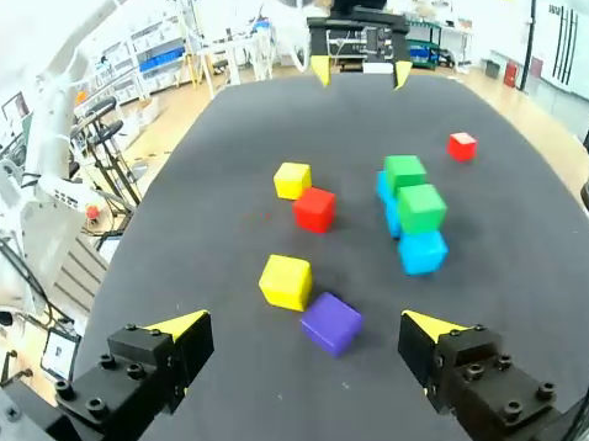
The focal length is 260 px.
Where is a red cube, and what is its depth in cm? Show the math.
Location: (313, 208)
Endpoints: (314, 187), (314, 232)
Apparent size = 232 − 187 = 45 px
Physical size ≈ 4.3 cm
Depth = focal length × physical size / apparent size = 260 × 4.3 / 45 = 24.8 cm
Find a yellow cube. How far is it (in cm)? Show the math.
Location: (291, 178)
Endpoints: (292, 163), (292, 198)
Apparent size = 198 − 163 = 35 px
Physical size ≈ 4.0 cm
Depth = focal length × physical size / apparent size = 260 × 4.0 / 35 = 29.7 cm
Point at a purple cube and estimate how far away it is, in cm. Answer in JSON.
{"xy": [329, 322], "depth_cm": 16.5}
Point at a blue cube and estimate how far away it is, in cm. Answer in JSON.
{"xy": [423, 251], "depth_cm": 19.7}
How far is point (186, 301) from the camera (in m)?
0.213
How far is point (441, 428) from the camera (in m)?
0.126
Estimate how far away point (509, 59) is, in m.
2.803
